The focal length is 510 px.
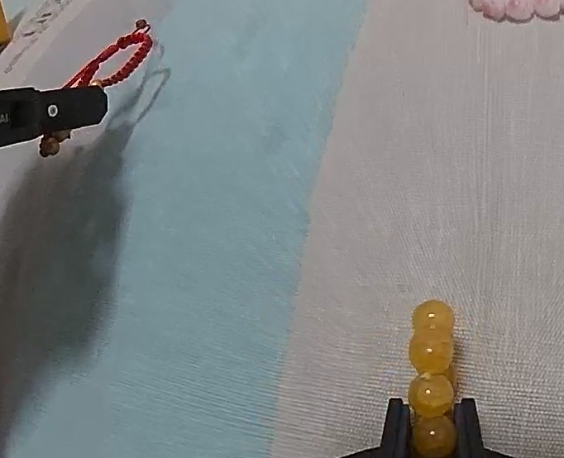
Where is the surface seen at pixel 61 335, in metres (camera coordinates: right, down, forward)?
(-0.101, 0.043, 0.210)

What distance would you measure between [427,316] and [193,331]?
0.292 feet

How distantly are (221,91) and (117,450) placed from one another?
165 mm

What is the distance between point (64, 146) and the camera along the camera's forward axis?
284mm

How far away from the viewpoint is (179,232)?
0.21m

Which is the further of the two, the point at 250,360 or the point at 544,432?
the point at 250,360

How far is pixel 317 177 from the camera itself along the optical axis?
0.626 feet

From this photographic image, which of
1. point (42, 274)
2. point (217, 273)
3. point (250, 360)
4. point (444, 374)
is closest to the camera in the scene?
point (444, 374)

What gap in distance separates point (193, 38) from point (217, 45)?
0.03 meters

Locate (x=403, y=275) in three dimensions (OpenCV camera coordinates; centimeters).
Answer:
(3.8, 1.5, 15.7)

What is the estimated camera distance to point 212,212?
0.669 feet

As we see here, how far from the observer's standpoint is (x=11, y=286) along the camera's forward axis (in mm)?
244

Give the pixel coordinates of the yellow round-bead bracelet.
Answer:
(431, 365)

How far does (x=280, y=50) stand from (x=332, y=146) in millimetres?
78

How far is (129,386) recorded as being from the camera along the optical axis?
0.18 m

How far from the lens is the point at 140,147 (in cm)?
24.8

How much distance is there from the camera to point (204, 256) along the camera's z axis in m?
0.19
